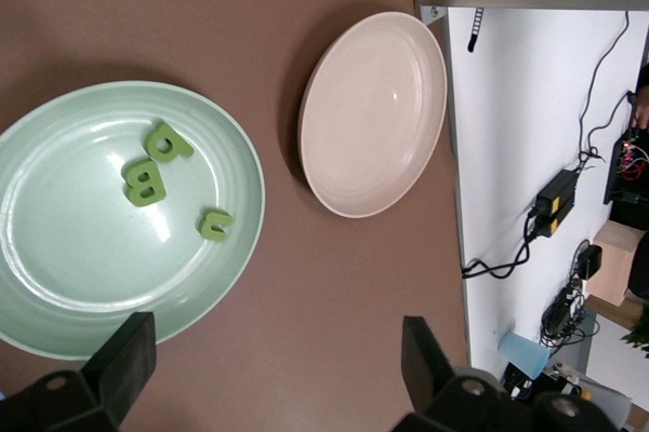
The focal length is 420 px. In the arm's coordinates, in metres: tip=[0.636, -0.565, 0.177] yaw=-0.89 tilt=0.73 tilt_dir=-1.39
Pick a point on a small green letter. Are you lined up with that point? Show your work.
Small green letter: at (145, 189)
Going straight down, the gripper lands at: (134, 191)
Offset right in the picture ~ 0.009 m
Offset up in the picture ~ -0.002 m
Picture right, in the arm's axes = (cos(yaw), sin(yaw)) = (cos(-0.89), sin(-0.89)) = (0.629, -0.777)
Picture up, in the arm's axes = (-sin(yaw), cos(yaw)) = (0.777, 0.629)
Move = offset right * picture right + offset up * picture up = 0.009 * (0.629, -0.777) + (-0.002) * (0.777, 0.629) = (0.004, -0.008) m
New position = tip + move = (0.636, -0.565) + (0.004, -0.008) = (0.640, -0.573) m
Distance to move = sqrt(0.004**2 + (-0.008)**2) = 0.009 m
Lined up (within 0.02 m)? 0.009 < 0.02, so yes
